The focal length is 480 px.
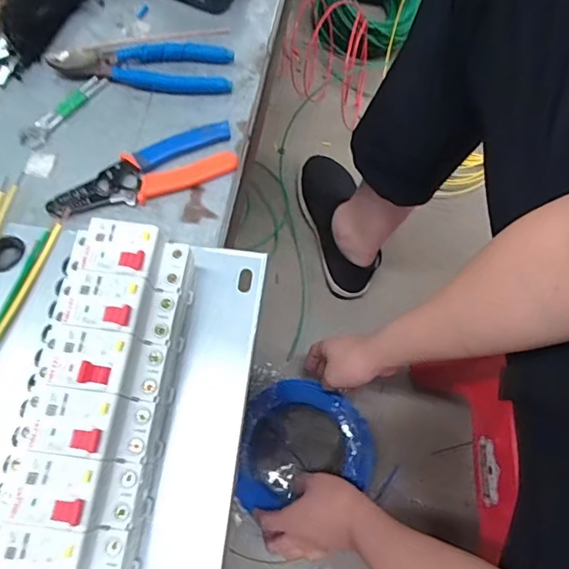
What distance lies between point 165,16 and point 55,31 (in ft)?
0.347

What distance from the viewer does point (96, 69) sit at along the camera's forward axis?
0.445 meters

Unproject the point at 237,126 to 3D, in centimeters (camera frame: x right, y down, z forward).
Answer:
(-4.2, -14.3, 43.8)

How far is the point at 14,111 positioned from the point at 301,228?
53.8 cm

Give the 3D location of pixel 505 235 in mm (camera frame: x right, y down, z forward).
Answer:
(180, -40, 395)

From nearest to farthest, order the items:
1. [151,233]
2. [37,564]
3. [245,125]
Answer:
1. [37,564]
2. [151,233]
3. [245,125]

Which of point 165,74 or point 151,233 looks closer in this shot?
point 151,233

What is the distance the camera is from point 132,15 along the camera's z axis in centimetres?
48.6

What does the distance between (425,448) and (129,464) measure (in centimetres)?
60.5

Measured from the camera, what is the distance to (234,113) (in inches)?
17.45

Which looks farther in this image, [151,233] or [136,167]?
[136,167]

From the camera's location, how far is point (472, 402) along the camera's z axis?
59.9cm

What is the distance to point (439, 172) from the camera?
594 mm

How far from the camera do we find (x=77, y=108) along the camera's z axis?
0.443m

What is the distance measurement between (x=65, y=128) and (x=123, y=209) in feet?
0.342

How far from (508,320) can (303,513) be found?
1.020 ft

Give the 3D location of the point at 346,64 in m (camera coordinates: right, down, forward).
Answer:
(0.134, -0.477, 1.050)

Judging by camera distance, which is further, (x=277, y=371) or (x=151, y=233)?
(x=277, y=371)

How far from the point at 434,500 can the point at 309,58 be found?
2.927 feet

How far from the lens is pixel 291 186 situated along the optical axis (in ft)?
3.071

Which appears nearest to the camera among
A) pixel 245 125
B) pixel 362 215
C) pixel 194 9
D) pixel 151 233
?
pixel 151 233

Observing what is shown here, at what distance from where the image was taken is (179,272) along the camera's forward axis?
1.079ft

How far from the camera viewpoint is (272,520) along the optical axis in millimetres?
587
